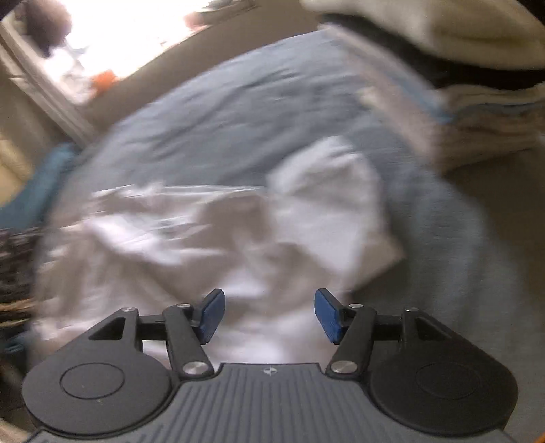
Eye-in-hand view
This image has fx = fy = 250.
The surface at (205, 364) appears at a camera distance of 5.8 centimetres.
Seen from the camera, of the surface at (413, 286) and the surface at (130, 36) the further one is the surface at (130, 36).
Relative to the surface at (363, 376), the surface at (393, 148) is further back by 22.1 centimetres.
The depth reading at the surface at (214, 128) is 40.5 centimetres.
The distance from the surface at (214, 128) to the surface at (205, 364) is 41.7 centimetres.
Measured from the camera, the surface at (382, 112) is 31.1 centimetres away.
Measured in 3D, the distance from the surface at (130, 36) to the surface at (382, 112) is 180.4 centimetres.
